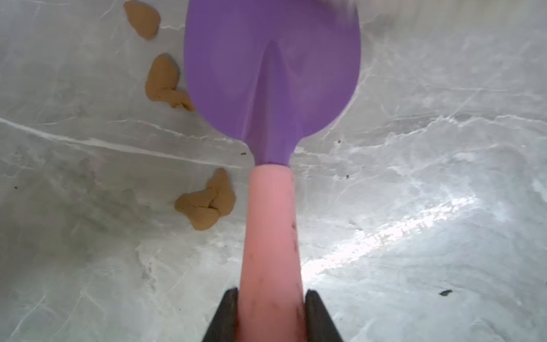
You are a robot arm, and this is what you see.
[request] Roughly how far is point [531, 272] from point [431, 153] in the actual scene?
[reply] 4.0 in
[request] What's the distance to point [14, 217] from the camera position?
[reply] 8.4 in
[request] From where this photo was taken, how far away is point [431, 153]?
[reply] 7.2 in
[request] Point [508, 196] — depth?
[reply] 7.2 in
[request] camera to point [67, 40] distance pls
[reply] 7.7 in
